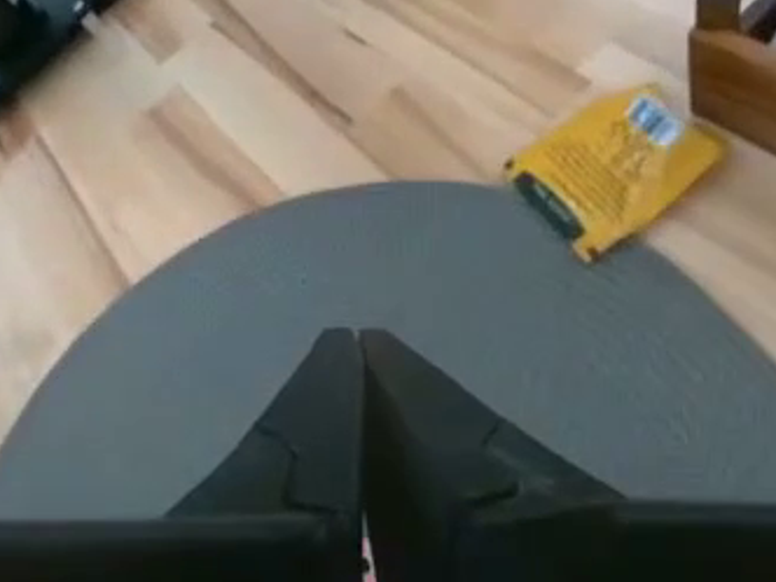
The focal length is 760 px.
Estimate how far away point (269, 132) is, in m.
0.422
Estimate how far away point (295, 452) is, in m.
0.069
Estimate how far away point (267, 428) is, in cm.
7.3
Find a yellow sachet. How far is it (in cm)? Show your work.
Position in the image: (615, 162)
Edges: (547, 220), (672, 110)
Span in the image = sqrt((672 - 547)^2 + (220 - 110)^2) = 167 px
True span: about 6.5 cm
Depth = focal length * true span / span in the image = 760 * 6.5 / 167 = 29.6 cm
